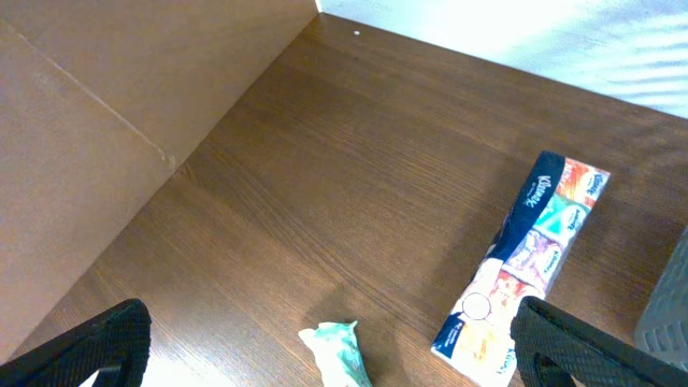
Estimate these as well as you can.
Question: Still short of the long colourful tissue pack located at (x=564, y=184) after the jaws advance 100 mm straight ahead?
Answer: yes

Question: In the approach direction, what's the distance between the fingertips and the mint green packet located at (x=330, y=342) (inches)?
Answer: 7.7 in

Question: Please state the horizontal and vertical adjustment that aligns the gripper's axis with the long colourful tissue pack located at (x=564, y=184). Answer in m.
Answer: 0.244 m right, 0.087 m down

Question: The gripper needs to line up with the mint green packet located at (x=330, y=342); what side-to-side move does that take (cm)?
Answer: 1.5 cm left

